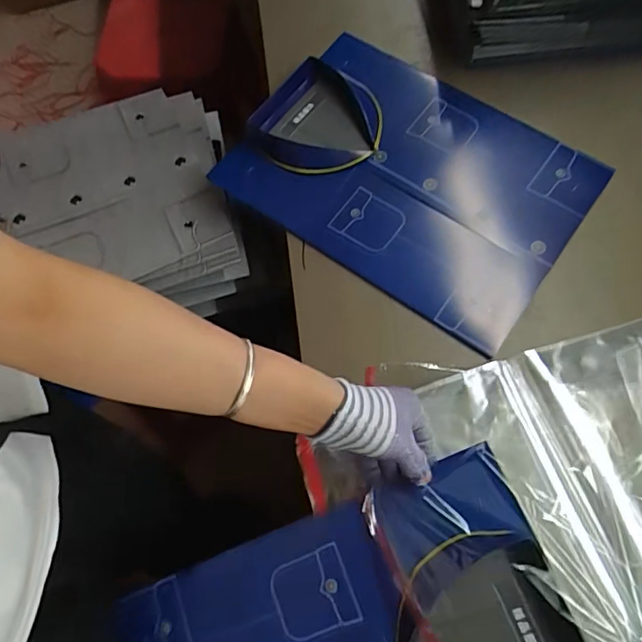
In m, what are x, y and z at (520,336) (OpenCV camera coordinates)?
(0.205, 0.016, 0.527)

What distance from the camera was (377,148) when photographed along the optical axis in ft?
1.992

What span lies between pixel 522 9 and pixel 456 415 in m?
0.450

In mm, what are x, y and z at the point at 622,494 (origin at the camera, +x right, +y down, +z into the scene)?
(256, 148, 435)

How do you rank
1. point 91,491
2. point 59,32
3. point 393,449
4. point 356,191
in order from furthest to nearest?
point 59,32, point 356,191, point 91,491, point 393,449

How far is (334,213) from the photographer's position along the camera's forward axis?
57.6 centimetres

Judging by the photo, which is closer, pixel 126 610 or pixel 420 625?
pixel 420 625

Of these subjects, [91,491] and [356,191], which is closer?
[91,491]

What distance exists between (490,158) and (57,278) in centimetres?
48.9

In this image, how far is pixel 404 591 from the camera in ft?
1.394

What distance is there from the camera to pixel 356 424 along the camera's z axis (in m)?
0.391

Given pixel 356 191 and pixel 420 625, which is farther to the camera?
pixel 356 191

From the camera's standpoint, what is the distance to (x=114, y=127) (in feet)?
2.307

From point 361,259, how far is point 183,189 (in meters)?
0.253

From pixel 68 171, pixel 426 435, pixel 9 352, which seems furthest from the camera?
pixel 68 171

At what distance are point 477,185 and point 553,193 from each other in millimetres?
87

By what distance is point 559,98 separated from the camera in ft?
2.318

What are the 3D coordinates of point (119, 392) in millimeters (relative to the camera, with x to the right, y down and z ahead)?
(-139, 49, 352)

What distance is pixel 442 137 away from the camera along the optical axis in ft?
2.058

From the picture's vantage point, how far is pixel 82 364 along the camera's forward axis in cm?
32.9

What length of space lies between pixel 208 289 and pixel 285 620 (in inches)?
14.96

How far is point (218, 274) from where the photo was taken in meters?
0.628

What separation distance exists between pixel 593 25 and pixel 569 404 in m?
0.448
